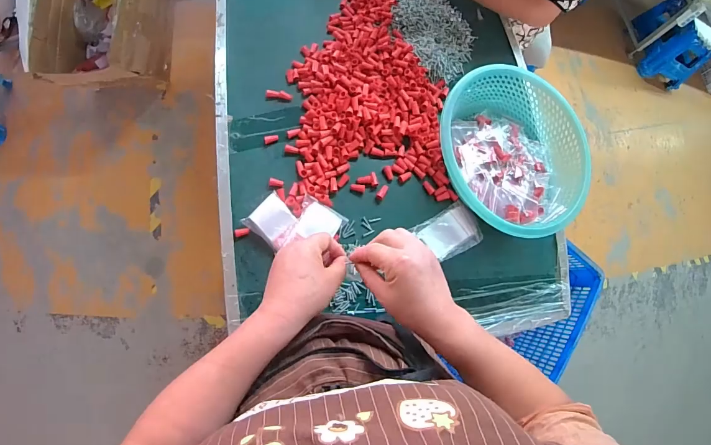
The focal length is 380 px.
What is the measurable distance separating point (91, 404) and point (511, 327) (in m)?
1.447

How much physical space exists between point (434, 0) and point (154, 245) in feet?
3.959

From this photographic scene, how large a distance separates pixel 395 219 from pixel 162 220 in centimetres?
100.3

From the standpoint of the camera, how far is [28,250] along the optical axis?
114.7cm

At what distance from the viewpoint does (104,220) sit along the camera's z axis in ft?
4.089

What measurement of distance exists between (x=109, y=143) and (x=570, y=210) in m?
1.540

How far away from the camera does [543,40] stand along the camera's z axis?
97.5cm

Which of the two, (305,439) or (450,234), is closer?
(305,439)

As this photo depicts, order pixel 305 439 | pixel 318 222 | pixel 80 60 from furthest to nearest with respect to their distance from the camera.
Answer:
1. pixel 80 60
2. pixel 318 222
3. pixel 305 439

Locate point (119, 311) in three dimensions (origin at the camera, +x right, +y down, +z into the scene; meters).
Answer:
(-0.877, 0.337, 1.215)

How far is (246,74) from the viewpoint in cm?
62.0

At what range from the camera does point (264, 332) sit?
347mm

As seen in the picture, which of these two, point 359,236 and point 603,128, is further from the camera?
point 603,128

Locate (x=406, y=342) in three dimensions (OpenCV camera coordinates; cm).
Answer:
(6.3, 14.2, 44.0)

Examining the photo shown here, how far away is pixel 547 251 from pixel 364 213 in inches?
13.55

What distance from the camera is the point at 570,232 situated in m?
1.571

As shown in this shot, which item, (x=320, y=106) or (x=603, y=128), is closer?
(x=320, y=106)

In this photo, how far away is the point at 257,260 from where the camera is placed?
57.4 cm

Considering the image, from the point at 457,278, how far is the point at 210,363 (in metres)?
0.416

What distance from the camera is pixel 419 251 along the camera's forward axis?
0.400 m

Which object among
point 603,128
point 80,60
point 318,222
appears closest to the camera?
point 318,222

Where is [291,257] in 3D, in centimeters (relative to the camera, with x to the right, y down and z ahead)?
(-6.7, 3.7, 39.8)

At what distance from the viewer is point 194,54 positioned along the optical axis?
4.352ft
